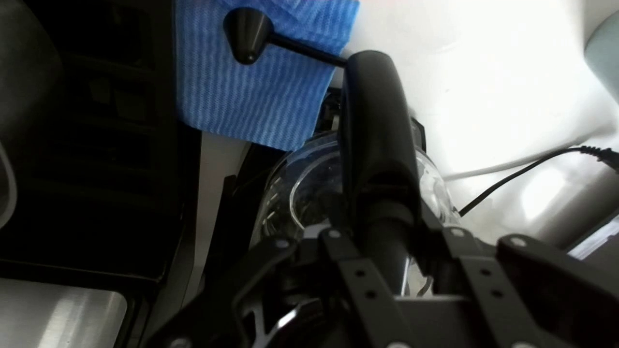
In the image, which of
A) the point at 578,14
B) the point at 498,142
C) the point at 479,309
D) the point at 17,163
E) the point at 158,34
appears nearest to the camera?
the point at 479,309

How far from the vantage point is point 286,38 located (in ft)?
0.844

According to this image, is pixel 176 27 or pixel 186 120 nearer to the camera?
pixel 176 27

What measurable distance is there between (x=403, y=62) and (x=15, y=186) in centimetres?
27.2

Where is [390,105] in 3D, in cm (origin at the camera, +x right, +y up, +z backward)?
(3.7, 3.3, -16.7)

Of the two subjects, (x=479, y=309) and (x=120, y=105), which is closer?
(x=479, y=309)

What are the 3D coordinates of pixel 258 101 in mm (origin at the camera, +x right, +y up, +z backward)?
(-42, 60, -284)

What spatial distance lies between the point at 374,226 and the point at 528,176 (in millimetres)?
303

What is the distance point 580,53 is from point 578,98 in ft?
0.145

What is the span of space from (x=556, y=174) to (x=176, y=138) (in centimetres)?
37.5

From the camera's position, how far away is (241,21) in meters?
0.239

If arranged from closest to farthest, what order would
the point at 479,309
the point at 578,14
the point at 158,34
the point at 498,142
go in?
1. the point at 479,309
2. the point at 158,34
3. the point at 578,14
4. the point at 498,142

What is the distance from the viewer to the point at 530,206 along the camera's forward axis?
1.314 feet

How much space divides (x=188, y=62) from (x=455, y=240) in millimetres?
226

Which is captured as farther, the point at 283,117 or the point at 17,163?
the point at 283,117

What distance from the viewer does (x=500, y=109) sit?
315mm

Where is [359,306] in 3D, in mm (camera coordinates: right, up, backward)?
(11, -30, -83)

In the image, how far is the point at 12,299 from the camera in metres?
0.283

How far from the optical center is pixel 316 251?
0.124 metres

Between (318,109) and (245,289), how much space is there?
0.208m

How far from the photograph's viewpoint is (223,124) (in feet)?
0.953

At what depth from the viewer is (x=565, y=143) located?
33.9cm

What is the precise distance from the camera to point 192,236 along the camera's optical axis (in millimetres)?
431
